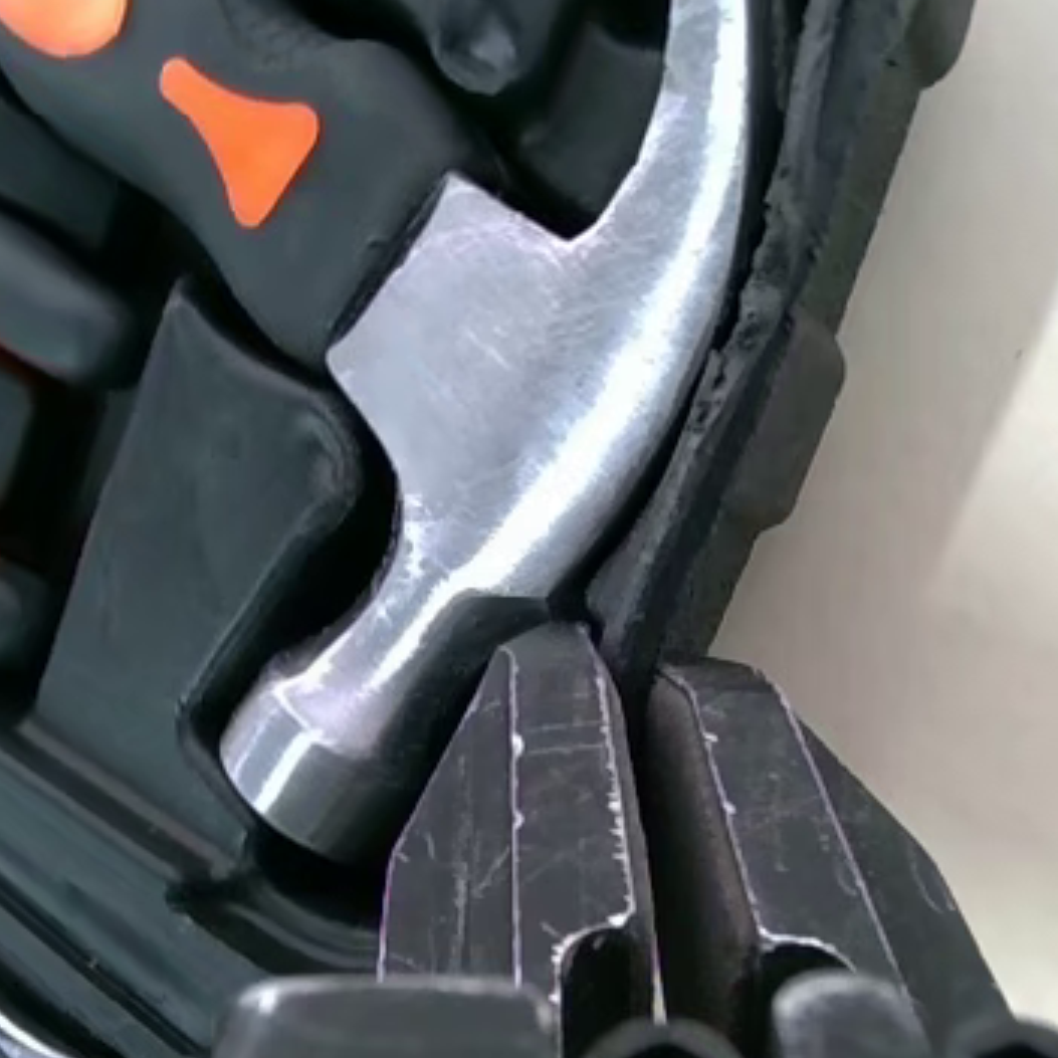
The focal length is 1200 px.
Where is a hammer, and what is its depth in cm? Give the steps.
Position in the image: (486, 402)
Edge pixels: (232, 780), (756, 28)
Size in the image = √((756 - 232)² + (780 - 28)²) = 917 px
Real size ≈ 7.3 cm
Depth = focal length · real size / size in the image = 1200 · 7.3 / 917 = 9.6 cm
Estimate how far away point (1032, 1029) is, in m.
0.044
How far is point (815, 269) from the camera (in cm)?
8.6
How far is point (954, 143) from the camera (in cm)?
11.7
